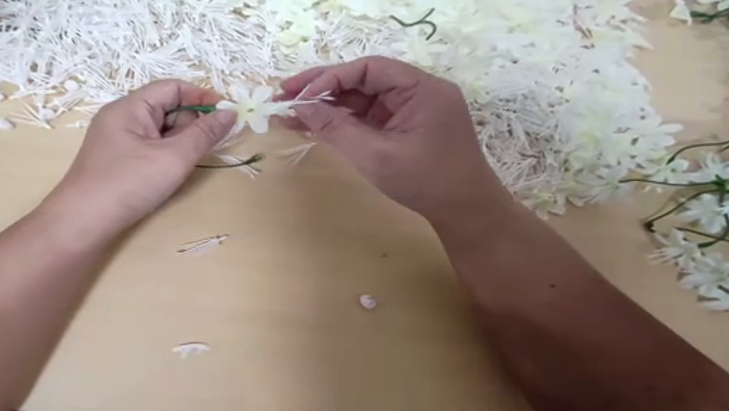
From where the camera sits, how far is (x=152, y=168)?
173mm

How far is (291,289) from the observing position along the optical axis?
25.1 centimetres

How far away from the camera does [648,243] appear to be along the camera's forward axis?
0.358m

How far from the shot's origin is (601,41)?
391 mm

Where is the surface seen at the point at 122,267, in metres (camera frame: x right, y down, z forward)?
(-0.131, 0.046, 0.219)

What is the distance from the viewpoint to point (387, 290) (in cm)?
27.1

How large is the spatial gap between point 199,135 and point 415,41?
0.583ft

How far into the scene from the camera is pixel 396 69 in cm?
20.3

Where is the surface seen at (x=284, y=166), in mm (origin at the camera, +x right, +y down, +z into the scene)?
(-50, -32, 270)

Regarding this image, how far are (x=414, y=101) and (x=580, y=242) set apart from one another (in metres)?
0.197

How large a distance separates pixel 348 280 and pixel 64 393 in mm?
165

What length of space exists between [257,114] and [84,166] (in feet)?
0.306

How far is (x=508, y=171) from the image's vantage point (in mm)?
324

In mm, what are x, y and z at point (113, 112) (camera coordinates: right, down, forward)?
(-113, -56, 175)

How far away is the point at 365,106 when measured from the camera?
0.245 m

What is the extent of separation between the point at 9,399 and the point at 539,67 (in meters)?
0.410

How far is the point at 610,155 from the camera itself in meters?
0.370
